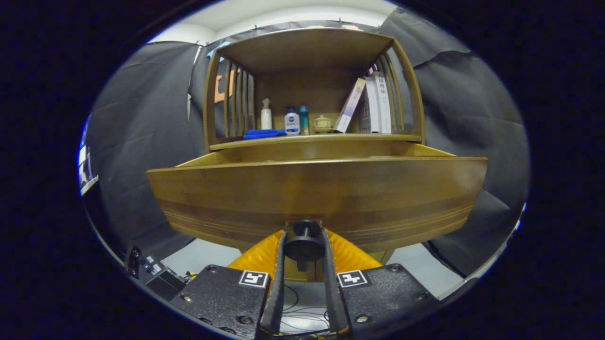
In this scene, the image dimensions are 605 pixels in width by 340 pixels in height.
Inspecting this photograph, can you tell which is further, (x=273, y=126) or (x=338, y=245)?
(x=273, y=126)

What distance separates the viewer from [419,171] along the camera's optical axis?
13.6 centimetres

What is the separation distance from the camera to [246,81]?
491 mm

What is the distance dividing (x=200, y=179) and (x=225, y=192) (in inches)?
1.58

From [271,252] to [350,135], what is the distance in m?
0.291

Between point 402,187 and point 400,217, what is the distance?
0.047 metres

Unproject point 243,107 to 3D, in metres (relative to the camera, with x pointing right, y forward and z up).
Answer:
(-0.261, 0.536, 0.307)

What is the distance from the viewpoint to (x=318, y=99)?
1.950 ft

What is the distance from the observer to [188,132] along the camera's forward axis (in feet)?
3.015

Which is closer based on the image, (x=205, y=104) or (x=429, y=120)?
(x=205, y=104)

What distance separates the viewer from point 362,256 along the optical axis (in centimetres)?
8.8

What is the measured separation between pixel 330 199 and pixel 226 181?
11.3 centimetres

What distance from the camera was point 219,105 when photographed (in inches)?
34.98

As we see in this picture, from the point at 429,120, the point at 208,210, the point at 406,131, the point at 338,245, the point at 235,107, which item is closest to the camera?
the point at 338,245

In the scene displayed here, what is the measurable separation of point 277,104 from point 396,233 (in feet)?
2.258

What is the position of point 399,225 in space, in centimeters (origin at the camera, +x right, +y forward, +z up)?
(11.8, 15.6, -7.7)

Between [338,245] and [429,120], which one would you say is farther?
[429,120]

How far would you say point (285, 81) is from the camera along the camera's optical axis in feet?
1.895

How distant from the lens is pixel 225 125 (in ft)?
1.357

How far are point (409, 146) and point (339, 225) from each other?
0.981 feet

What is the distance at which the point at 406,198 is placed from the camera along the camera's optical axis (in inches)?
5.77

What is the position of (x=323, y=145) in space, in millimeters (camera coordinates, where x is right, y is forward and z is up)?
(40, 365, 77)

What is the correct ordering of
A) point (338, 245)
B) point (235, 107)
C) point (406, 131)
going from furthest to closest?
point (235, 107) → point (406, 131) → point (338, 245)
